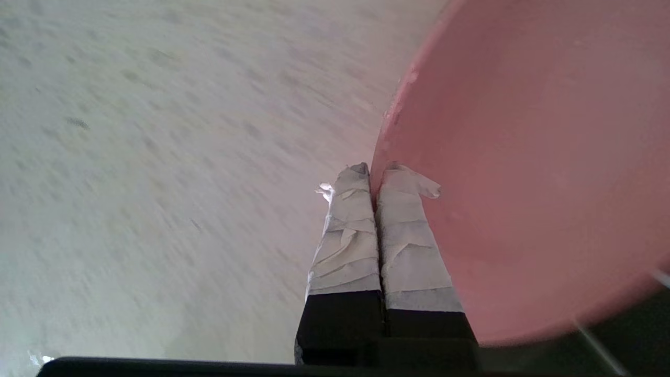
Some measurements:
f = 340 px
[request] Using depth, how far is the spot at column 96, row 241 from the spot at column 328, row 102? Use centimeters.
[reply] 11.0 centimeters.
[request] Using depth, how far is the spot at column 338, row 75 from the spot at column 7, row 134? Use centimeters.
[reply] 11.6 centimeters.
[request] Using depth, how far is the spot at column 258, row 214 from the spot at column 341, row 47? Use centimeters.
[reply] 7.6 centimeters.
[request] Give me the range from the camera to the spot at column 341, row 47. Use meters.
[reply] 0.123 meters.
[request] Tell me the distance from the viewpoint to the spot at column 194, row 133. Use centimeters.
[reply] 12.7 centimeters.
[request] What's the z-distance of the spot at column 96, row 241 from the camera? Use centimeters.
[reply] 13.8 centimeters.
